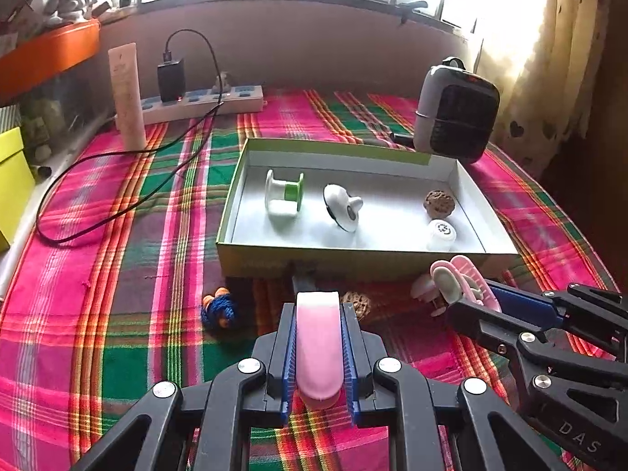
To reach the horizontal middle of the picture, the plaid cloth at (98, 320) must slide right.
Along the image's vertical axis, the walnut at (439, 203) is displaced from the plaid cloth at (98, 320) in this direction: up.
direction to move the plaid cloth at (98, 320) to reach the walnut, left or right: right
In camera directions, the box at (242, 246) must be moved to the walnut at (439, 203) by 0.163 m to the right, 0.039 m up and 0.079 m forward.
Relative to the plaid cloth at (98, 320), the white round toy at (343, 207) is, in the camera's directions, 0.181 m to the right, 0.085 m up and 0.068 m forward.
